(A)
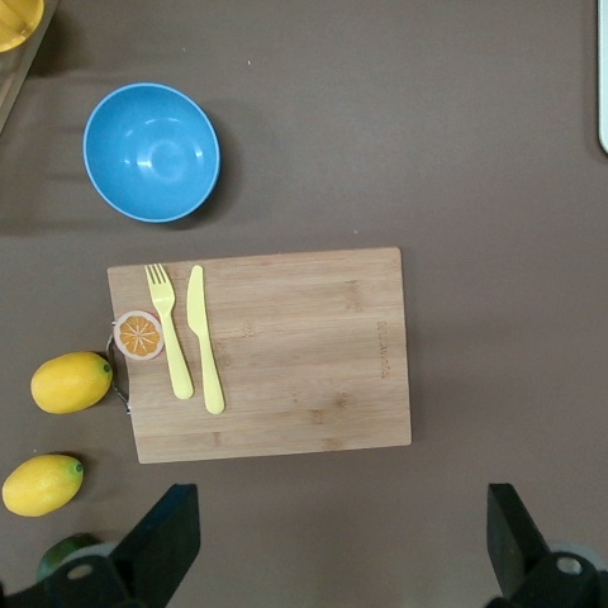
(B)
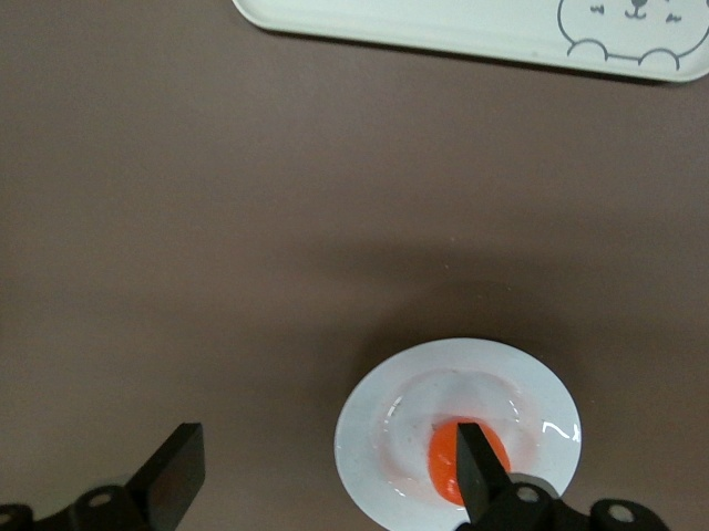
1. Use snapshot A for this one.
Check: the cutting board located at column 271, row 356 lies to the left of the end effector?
Yes
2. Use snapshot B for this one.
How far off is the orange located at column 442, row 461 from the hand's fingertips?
Looks like 10.6 in.
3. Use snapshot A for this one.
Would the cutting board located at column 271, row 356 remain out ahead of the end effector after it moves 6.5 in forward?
Yes
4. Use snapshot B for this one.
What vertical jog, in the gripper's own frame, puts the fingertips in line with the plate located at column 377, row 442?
It's 5.1 in down.
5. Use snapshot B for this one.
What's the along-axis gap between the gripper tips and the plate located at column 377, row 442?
About 9.6 in along the axis.
